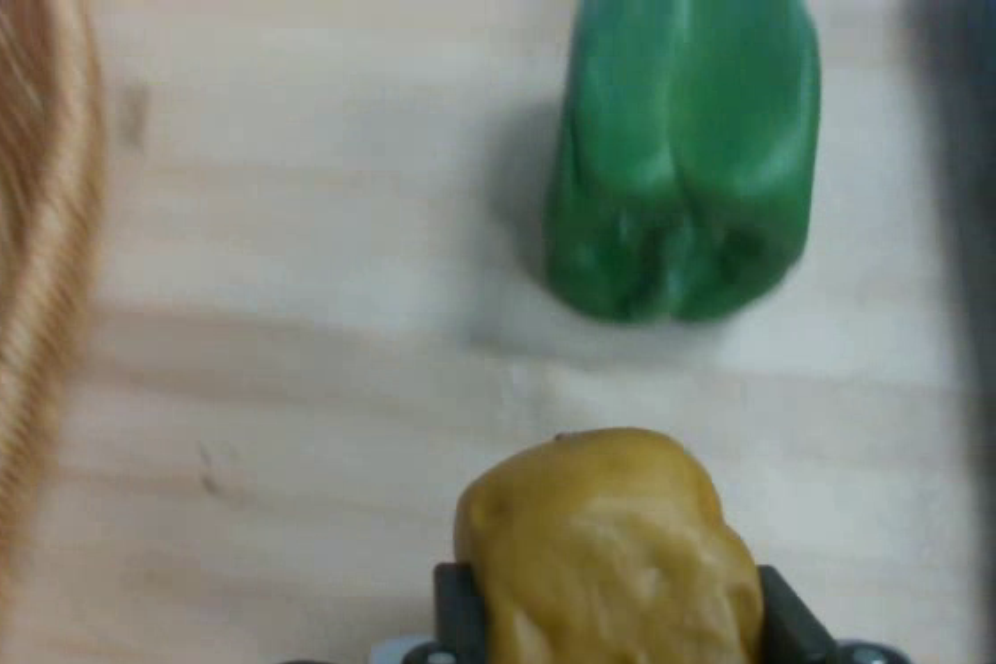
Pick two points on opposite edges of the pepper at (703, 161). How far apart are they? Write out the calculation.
Real size ≈ 5.7 cm
Opposite edges: (556, 161), (814, 161)
Size in the image = 814 - 556 = 258 px
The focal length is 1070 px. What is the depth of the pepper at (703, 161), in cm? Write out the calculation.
Distance from the camera = focal length * real size / size in the image = 1070 * 5.7 / 258 = 23.6 cm
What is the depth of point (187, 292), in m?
0.30
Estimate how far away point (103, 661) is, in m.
0.27
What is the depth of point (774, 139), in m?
0.24
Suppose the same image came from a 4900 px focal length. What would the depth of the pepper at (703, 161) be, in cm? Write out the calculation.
Distance from the camera = focal length * real size / size in the image = 4900 * 5.7 / 258 = 108.3 cm
